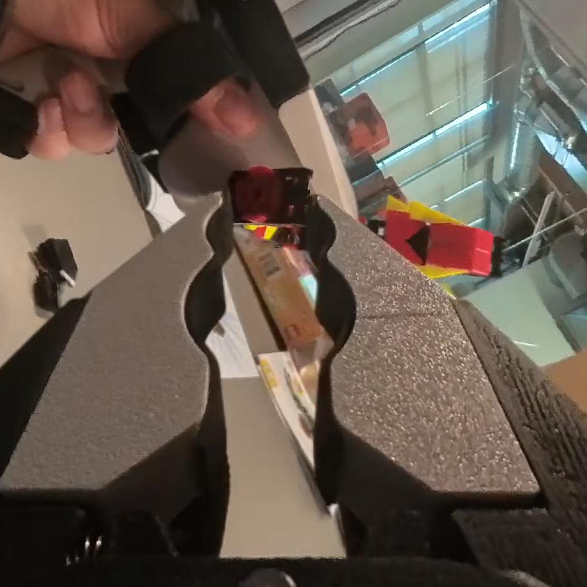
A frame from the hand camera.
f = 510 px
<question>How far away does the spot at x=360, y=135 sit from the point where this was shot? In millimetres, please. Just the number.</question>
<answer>4275</answer>
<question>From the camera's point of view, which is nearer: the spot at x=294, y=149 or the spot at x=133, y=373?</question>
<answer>spot at x=133, y=373</answer>
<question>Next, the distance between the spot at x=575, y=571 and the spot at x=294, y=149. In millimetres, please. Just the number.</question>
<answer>142</answer>
